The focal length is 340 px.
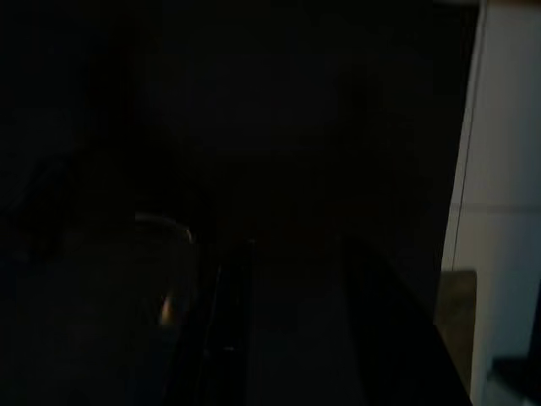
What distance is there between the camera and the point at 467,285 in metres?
0.829

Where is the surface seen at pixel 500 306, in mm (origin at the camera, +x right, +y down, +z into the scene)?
(586, 278, 858)

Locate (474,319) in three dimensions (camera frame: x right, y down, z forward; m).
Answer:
(0.515, 0.307, 0.848)

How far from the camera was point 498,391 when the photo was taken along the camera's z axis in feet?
2.925

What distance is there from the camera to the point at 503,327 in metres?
0.868

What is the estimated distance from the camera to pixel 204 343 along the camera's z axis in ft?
0.223

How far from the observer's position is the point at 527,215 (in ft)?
2.728

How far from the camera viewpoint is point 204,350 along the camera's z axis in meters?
0.067

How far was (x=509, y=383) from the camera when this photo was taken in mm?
898

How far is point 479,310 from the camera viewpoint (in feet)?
2.785

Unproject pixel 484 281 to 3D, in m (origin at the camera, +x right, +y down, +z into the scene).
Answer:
(0.535, 0.209, 0.840)

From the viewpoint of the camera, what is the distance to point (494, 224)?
81.7 cm
